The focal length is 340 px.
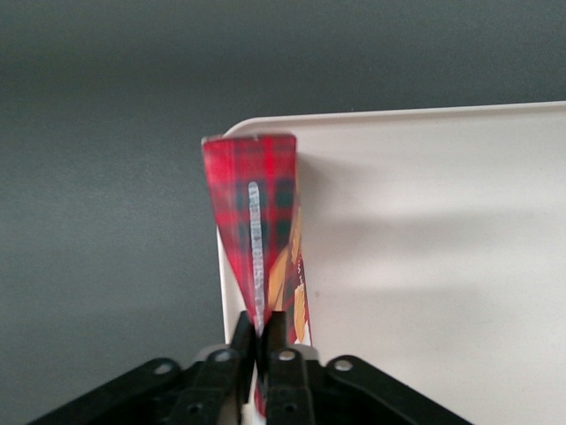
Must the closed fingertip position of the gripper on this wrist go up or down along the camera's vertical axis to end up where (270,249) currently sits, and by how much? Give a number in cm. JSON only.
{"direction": "up", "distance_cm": 3.9}

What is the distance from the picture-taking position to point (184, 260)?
0.256 m

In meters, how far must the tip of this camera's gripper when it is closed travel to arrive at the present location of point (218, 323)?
0.107

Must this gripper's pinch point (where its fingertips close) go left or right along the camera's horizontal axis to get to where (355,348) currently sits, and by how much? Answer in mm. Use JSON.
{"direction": "right", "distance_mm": 65}

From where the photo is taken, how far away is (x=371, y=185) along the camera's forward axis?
10.00 inches

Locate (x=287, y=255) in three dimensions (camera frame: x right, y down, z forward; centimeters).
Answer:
(0.1, 1.7, 15.0)

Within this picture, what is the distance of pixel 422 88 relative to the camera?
0.254 m

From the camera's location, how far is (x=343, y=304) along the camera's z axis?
258 mm

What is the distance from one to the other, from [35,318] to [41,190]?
96mm

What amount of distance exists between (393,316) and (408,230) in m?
0.066

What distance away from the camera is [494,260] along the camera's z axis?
25.7 centimetres

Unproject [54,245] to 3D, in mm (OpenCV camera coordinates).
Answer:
(-172, 21, 254)

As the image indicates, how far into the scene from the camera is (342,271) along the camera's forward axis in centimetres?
25.6

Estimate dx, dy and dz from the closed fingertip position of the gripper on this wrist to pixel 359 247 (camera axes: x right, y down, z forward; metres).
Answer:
(0.067, -0.030, 0.092)

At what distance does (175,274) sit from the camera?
0.842 feet

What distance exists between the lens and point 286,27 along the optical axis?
0.821 feet

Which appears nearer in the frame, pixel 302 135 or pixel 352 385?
pixel 352 385

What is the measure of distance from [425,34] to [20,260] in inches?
13.56

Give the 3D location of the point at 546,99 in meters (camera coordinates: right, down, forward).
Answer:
(0.195, -0.088, 0.255)

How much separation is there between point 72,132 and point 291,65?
0.168 metres

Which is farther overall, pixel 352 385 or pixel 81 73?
pixel 81 73

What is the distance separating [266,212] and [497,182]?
201 millimetres

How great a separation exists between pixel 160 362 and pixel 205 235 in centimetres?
15.1

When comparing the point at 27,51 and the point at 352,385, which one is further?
the point at 27,51

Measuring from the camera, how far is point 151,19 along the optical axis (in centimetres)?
24.8
